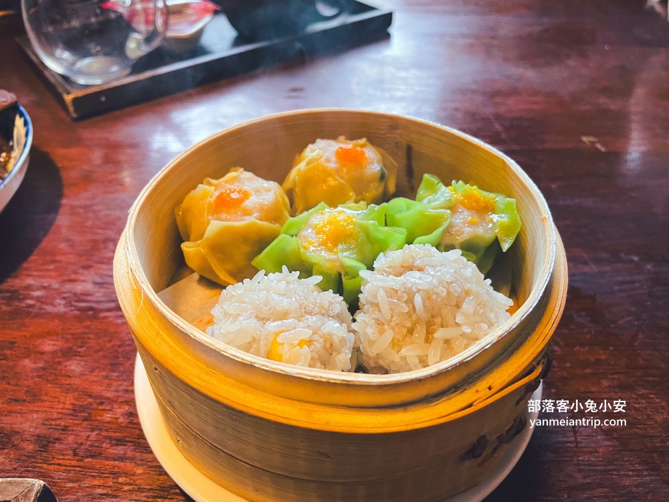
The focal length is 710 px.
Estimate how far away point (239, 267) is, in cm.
31.1
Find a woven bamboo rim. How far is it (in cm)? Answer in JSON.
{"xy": [358, 388], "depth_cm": 20.7}
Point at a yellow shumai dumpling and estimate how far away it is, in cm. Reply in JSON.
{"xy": [230, 223], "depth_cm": 30.4}
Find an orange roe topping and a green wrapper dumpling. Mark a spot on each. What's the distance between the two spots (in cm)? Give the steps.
Orange roe topping: pixel (333, 229), depth ≈ 29.1 cm
Green wrapper dumpling: pixel (333, 245), depth ≈ 28.9 cm
Gap in the image plane ≈ 0.7 cm
Depth gap = 29.1 - 28.9 = 0.2 cm
Straight-line distance = sqrt(gap in the image plane^2 + depth gap^2) = sqrt(0.7^2 + 0.2^2) = 0.7 cm
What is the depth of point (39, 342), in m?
0.310
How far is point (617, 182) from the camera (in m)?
0.405
